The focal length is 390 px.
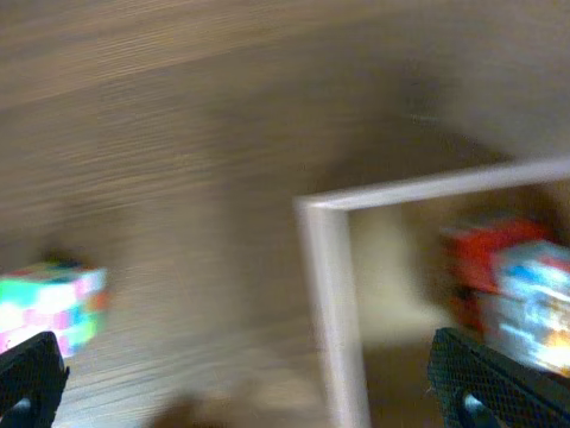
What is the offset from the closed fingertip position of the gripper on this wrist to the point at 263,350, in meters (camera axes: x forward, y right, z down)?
(0.238, -0.010, 0.084)

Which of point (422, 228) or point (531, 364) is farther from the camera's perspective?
point (422, 228)

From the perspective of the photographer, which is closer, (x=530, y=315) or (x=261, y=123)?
(x=530, y=315)

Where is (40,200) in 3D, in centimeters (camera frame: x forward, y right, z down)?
(31.2, -21.0, -1.2)

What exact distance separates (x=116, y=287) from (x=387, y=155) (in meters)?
0.255

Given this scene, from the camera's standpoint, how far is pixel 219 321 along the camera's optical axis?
1.078 feet

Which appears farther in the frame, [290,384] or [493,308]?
[290,384]

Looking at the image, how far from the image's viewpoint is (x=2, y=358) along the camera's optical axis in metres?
0.071

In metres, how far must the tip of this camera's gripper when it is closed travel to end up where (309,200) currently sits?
0.238

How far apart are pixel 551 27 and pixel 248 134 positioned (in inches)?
10.19

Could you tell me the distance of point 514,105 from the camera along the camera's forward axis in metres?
0.331

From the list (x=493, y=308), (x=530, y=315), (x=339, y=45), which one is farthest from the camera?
(x=339, y=45)

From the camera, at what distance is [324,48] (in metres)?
0.319

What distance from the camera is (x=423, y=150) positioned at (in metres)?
0.329

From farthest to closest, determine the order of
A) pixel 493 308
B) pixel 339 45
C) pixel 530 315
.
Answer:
pixel 339 45 → pixel 493 308 → pixel 530 315

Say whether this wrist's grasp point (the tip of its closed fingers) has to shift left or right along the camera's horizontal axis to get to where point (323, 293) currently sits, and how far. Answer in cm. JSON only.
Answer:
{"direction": "right", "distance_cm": 4.1}

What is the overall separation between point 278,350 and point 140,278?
0.134 metres

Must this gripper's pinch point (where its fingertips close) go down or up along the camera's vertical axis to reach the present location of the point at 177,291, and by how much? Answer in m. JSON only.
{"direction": "down", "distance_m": 0.033}

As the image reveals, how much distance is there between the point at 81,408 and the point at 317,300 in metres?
0.232

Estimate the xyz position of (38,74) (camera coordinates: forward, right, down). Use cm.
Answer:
(30.5, -20.7, -11.8)

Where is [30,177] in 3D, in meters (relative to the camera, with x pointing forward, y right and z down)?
(0.311, -0.218, -0.031)

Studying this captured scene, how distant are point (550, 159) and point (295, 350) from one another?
10.44 inches

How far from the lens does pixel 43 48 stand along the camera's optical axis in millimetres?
304

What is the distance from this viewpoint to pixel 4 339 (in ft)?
0.862

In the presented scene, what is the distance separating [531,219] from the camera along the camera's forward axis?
33.9 cm

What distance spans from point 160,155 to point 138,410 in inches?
8.90

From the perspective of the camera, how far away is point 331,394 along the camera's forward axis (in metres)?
0.339
